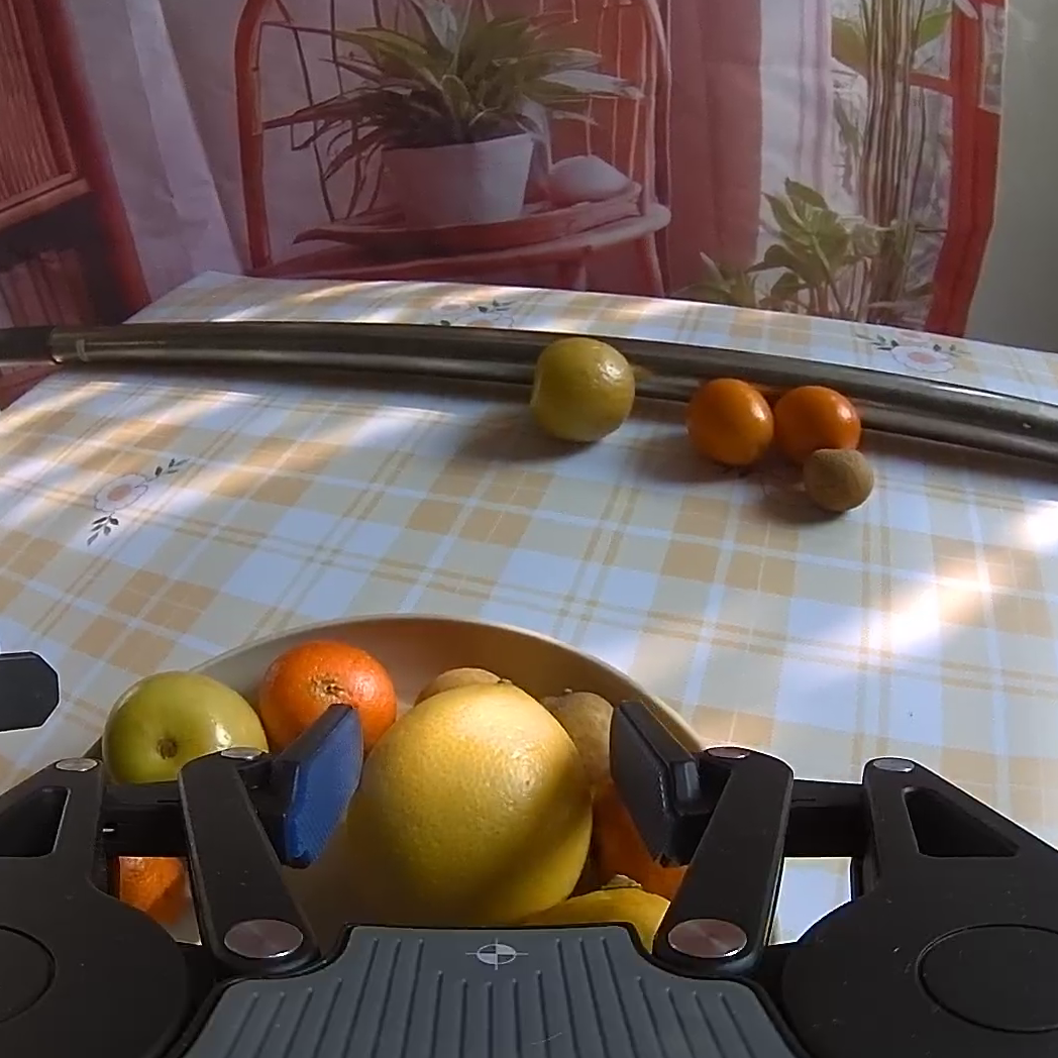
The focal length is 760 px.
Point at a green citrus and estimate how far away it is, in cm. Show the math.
Position in the image: (583, 391)
Edge pixels: (575, 443), (591, 339)
Span in the image = √((591 − 575)² + (443 − 339)²) = 105 px
Physical span ≈ 4.7 cm
Distance = focal length × physical span ÷ span in the image = 760 × 4.7 ÷ 105 = 34.0 cm
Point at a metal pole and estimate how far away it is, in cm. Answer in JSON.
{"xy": [340, 341], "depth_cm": 40.7}
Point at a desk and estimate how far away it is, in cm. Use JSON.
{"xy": [976, 643], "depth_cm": 22.7}
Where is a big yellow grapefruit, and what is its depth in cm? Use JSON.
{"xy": [470, 815], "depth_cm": 11.6}
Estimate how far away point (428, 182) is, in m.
0.657
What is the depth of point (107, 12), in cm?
47.5
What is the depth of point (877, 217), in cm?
76.4
